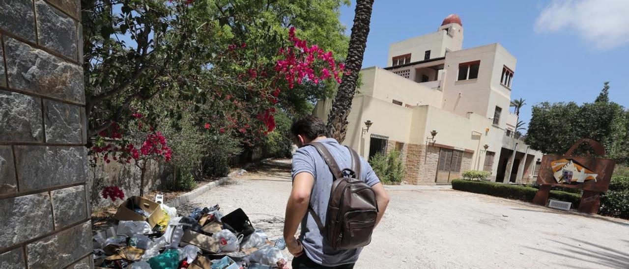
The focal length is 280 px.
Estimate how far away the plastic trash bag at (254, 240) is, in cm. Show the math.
Endpoints: (241, 247), (266, 234)
Actual size ≈ 36.6 cm
Apparent size = √((266 − 241)² + (247 − 234)²) = 28 px
Depth = focal length × actual size / apparent size = 280 × 36.6 / 28 = 366.0 cm
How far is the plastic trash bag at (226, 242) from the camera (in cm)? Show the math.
Endpoints: (212, 237), (238, 237)
Actual size ≈ 30.4 cm
Apparent size = 238 − 212 = 26 px
Depth = focal length × actual size / apparent size = 280 × 30.4 / 26 = 327.4 cm
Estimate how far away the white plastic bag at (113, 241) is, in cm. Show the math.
Endpoints: (104, 241), (125, 240)
Actual size ≈ 22.9 cm
Apparent size = √((125 − 104)² + (241 − 240)²) = 21 px
Depth = focal length × actual size / apparent size = 280 × 22.9 / 21 = 305.3 cm
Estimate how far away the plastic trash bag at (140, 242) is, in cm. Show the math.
Endpoints: (129, 237), (152, 242)
Actual size ≈ 25.3 cm
Apparent size = √((152 − 129)² + (242 − 237)²) = 24 px
Depth = focal length × actual size / apparent size = 280 × 25.3 / 24 = 295.2 cm
